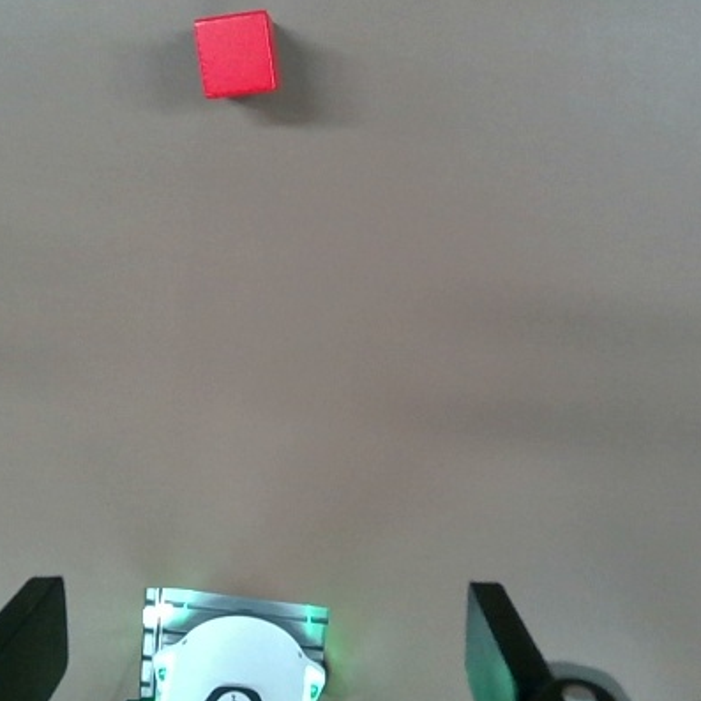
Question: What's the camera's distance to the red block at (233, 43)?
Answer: It's 48 cm away.

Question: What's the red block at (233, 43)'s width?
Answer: Somewhere near 5 cm.

